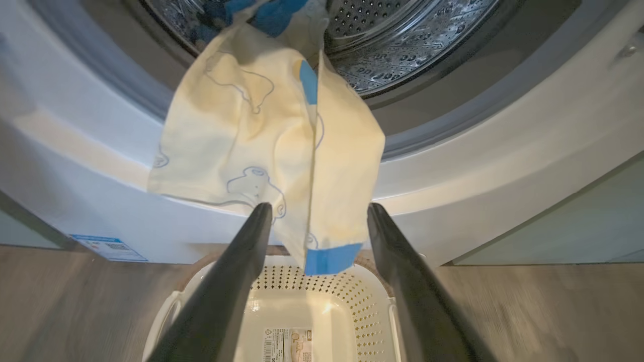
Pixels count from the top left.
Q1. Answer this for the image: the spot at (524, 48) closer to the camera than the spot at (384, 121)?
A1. Yes

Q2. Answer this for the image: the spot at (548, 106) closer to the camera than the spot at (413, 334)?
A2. No

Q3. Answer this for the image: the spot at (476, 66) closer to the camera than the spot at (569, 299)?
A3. Yes

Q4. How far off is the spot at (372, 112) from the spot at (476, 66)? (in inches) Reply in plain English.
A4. approx 4in

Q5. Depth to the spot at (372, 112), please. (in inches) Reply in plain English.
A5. Depth: 10in.

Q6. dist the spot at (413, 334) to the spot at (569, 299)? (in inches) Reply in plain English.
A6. They're about 31in apart.

